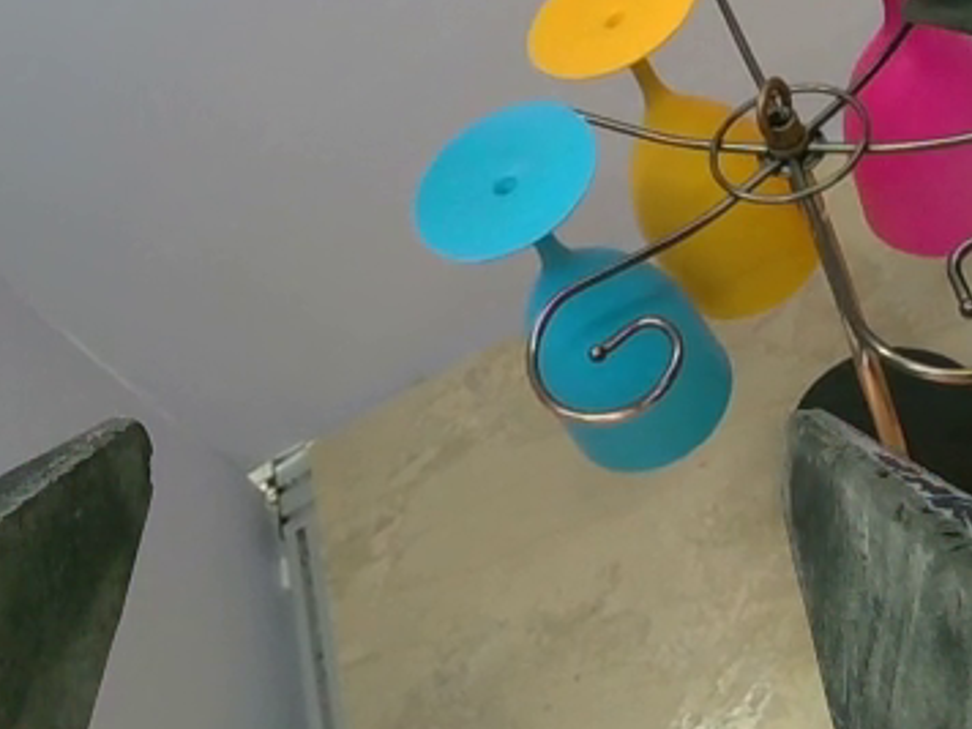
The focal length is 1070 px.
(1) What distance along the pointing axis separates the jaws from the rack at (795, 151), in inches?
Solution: approx. 7.7 in
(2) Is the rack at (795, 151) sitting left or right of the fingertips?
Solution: right
